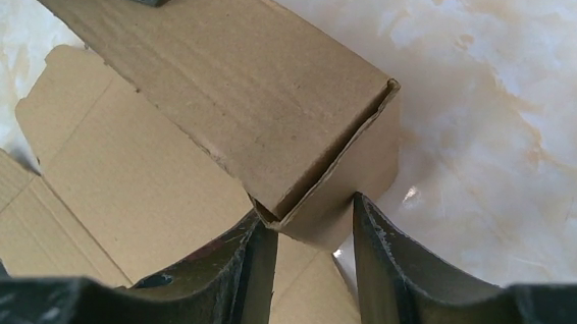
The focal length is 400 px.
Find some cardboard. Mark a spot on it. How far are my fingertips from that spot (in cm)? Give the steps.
Where the fingertips would meet: pixel (316, 205), depth ≈ 14.9 cm
Cardboard: pixel (272, 97), depth ≈ 11.2 cm
Ahead = object depth - fingertip depth = 11.2 - 14.9 = -3.7 cm
Right of the fingertips ≈ -1.1 cm
Down from the fingertips ≈ -3.5 cm
Distance = √(ahead² + right² + down²) = √((-3.7)² + (-1.1)² + (-3.5)²) = 5.2 cm
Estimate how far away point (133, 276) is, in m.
0.22
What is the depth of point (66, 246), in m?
0.24
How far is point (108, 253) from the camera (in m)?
0.23
